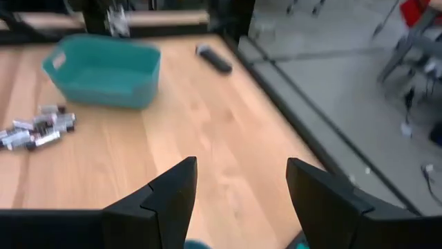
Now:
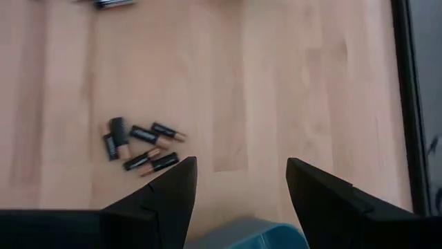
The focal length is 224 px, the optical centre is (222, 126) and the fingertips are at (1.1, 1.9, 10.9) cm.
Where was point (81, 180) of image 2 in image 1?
out of view
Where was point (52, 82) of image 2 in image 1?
out of view
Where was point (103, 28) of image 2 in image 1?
[33, 162]
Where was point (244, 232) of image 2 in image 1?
out of view
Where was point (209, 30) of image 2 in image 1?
[120, 139]
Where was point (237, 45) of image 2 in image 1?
[143, 140]
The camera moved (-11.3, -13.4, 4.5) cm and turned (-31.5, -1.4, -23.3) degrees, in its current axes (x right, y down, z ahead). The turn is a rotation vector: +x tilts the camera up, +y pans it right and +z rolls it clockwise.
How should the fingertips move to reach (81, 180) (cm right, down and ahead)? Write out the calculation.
Same point in image 1: out of view, so can't triangulate
Depth: about 24.2 cm
Right of the camera: about -15.4 cm
Down from the camera: about 5.9 cm
Offset = (right, down, depth) - fingertips = (-15.4, 5.9, 24.2) - (1.1, 1.9, 10.9) = (-16.5, 4.0, 13.3) cm
Is that point where the fingertips would close? no
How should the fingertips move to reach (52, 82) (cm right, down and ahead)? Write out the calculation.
Same point in image 1: out of view, so can't triangulate
Depth: about 24.4 cm
Right of the camera: about -18.8 cm
Down from the camera: about -4.8 cm
Offset = (right, down, depth) - fingertips = (-18.8, -4.8, 24.4) - (1.1, 1.9, 10.9) = (-19.9, -6.7, 13.5) cm
Is that point where the fingertips would close? no
